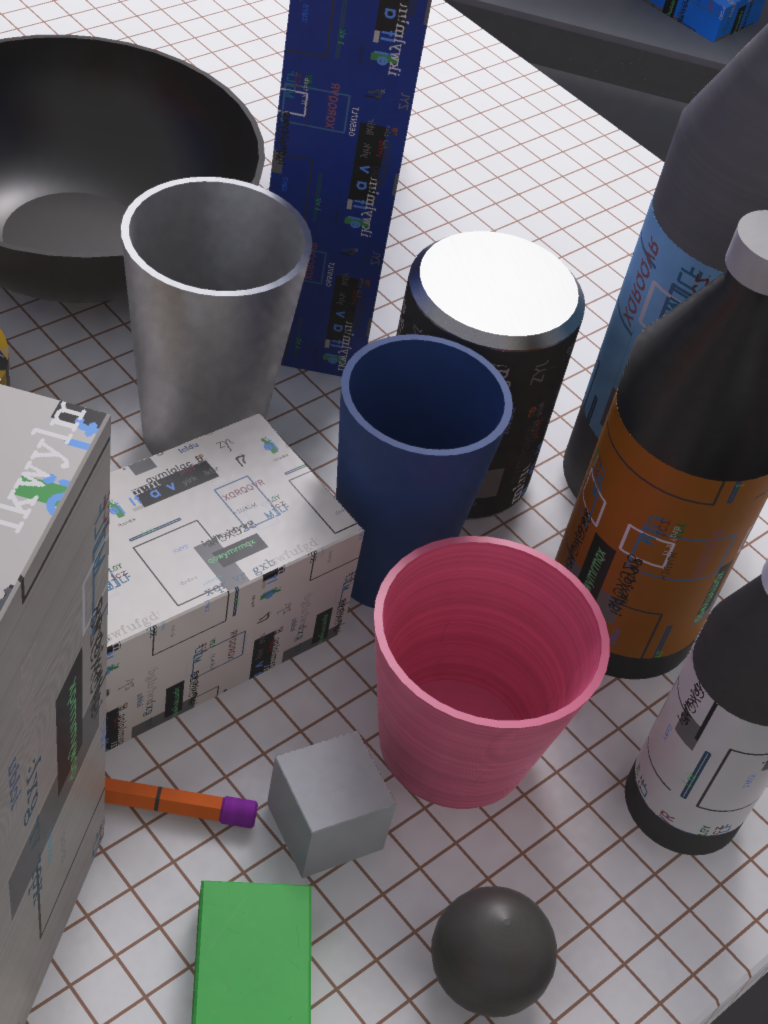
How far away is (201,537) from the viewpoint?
21.46 inches

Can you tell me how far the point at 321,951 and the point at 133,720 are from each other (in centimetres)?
11.0

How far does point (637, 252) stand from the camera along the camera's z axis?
0.599m

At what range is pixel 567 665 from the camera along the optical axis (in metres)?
0.553

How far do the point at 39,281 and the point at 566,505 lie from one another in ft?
0.852

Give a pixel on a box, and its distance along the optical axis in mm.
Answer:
(218,571), 535 mm

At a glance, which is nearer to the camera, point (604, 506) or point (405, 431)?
point (604, 506)

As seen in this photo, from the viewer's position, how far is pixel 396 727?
53.4 centimetres

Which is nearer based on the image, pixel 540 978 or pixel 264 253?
pixel 540 978

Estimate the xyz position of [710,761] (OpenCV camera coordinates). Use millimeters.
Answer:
(115, 88, 518)

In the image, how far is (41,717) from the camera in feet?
1.276

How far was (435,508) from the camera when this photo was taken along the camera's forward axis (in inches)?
22.19

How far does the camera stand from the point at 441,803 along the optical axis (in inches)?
21.97

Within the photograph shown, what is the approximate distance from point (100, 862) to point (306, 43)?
12.77 inches

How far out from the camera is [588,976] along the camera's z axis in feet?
1.714

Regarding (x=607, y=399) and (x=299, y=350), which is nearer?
(x=607, y=399)

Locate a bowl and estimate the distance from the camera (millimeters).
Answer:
[101,154], 780 millimeters

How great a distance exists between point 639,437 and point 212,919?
22.5 cm

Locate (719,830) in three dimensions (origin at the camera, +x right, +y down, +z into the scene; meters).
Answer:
(0.125, 0.119, 0.549)
